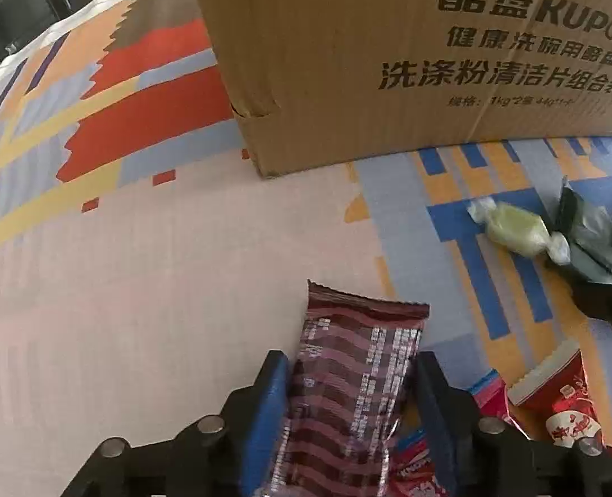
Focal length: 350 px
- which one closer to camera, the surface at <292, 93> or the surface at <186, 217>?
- the surface at <292, 93>
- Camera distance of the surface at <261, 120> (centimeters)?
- 12.0 centimeters
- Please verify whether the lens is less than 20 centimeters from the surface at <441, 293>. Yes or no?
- yes
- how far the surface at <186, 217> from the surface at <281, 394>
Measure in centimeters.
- 9.4 centimeters
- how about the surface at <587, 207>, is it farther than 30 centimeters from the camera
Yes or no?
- no
